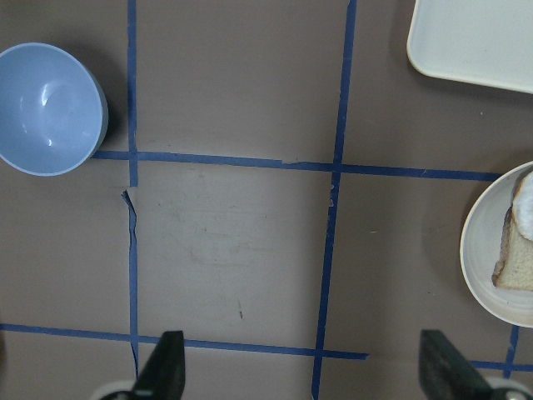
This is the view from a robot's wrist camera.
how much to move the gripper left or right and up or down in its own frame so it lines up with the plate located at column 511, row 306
Shift 28.0 cm right and 10.0 cm down.

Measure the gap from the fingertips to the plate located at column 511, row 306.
Distance is 41.8 cm.

